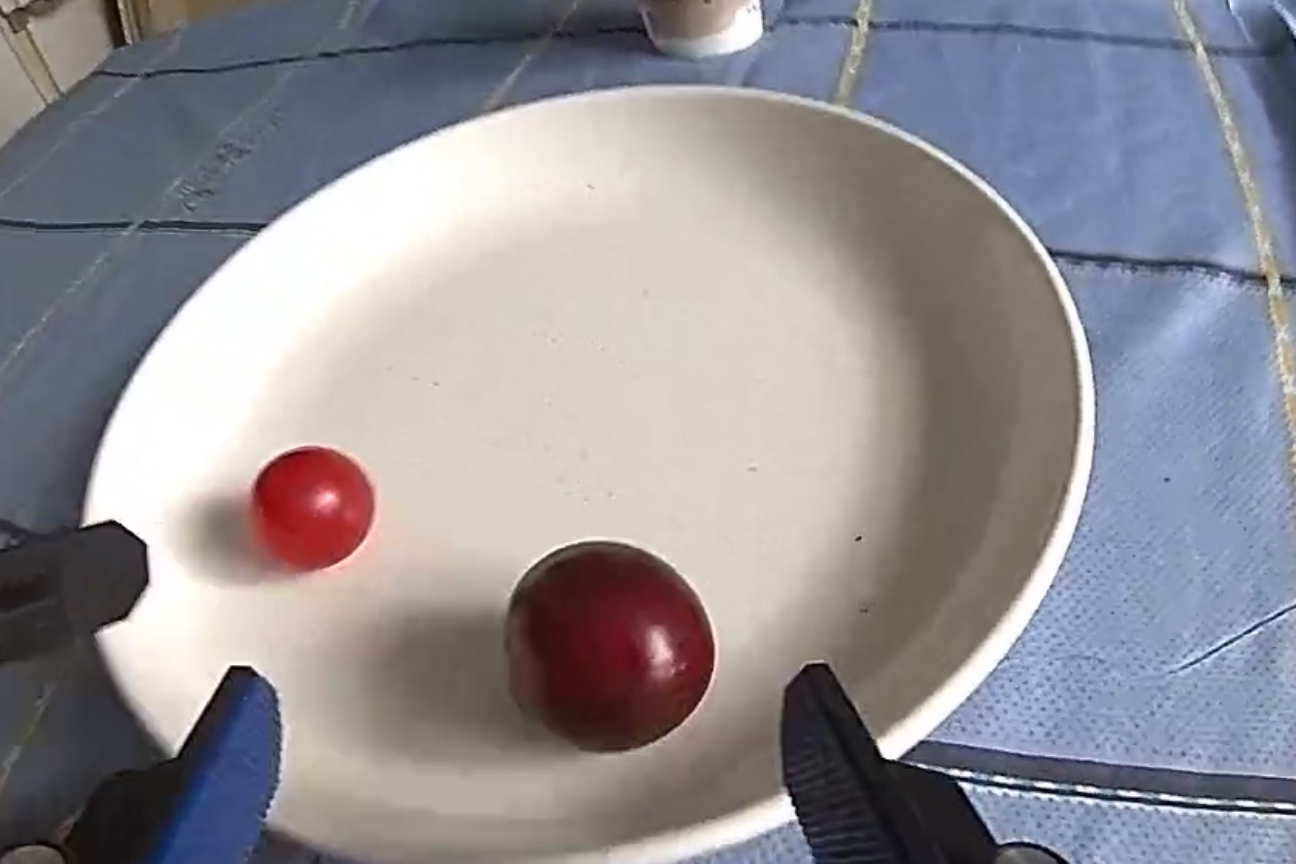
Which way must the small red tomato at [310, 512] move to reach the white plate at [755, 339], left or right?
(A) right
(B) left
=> A
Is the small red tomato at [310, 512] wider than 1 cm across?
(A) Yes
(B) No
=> A
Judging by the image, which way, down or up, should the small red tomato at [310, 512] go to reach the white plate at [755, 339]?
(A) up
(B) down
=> A
